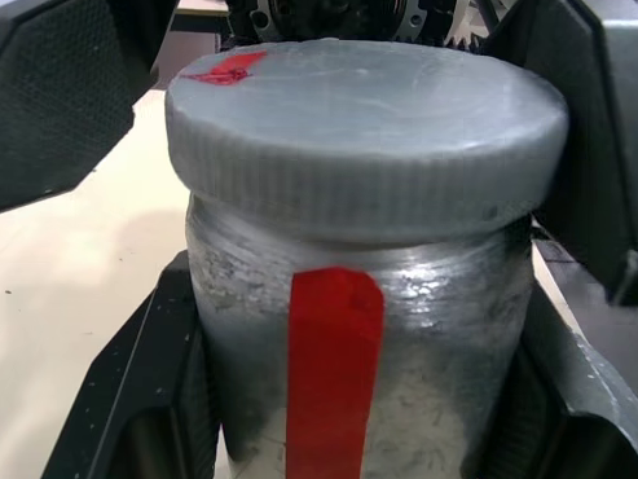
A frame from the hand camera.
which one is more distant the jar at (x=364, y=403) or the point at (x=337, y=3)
The point at (x=337, y=3).
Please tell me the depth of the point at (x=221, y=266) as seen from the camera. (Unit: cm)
About 6.0 centimetres.
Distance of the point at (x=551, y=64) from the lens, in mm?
About 65 millimetres.
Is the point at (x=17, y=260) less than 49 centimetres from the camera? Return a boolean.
True
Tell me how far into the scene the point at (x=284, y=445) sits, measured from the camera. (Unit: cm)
About 6.5 centimetres.
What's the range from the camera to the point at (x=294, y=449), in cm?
About 6.5 centimetres.
